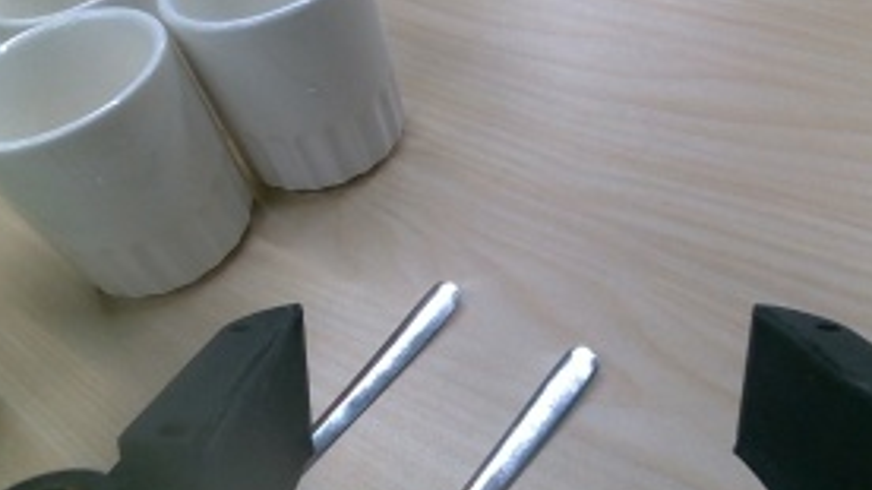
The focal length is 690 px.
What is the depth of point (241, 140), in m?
0.22
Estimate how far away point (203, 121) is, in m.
0.20
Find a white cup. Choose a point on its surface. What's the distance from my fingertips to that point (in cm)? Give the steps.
Where the fingertips would meet: pixel (521, 345), depth ≈ 11.2 cm
White cup: pixel (80, 124), depth ≈ 17.0 cm
Forward = object depth - fingertip depth = 17.0 - 11.2 = 5.8 cm
Right of the fingertips ≈ -10.5 cm
Down from the fingertips ≈ -5.1 cm
Total distance = √(forward² + right² + down²) = √(5.8² + (-10.5)² + (-5.1)²) = 13.0 cm
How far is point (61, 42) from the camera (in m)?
0.21
